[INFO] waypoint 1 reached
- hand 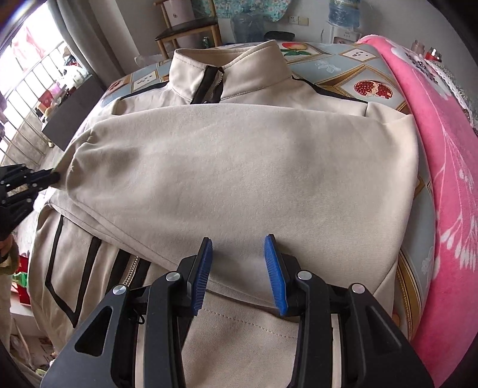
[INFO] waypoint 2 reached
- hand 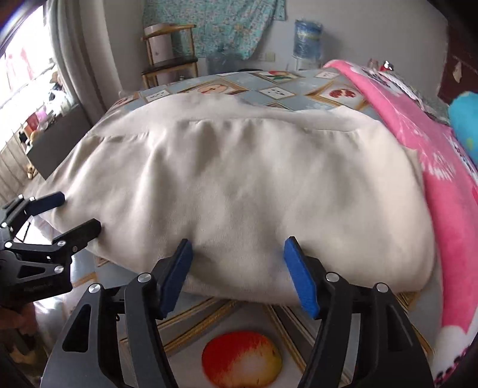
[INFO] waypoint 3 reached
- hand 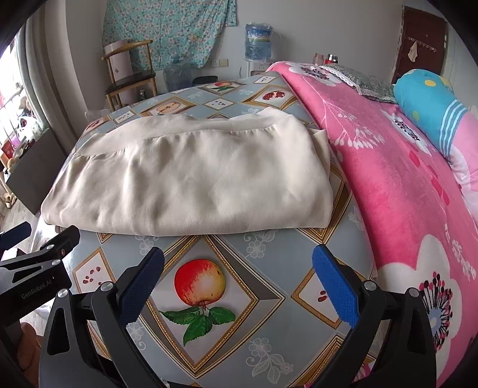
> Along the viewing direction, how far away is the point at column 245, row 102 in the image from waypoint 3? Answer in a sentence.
I'd estimate 0.439 m.
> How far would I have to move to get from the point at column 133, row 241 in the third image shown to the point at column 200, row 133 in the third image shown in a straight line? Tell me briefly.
Straight line: 0.190 m.
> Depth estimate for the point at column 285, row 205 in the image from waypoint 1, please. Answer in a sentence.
It's 0.130 m away.
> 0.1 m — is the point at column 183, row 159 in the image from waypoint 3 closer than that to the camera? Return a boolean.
False
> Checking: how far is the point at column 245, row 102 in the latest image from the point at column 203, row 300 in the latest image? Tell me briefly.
Approximately 0.453 m.
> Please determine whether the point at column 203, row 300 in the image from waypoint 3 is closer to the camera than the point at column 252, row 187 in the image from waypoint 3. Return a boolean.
True
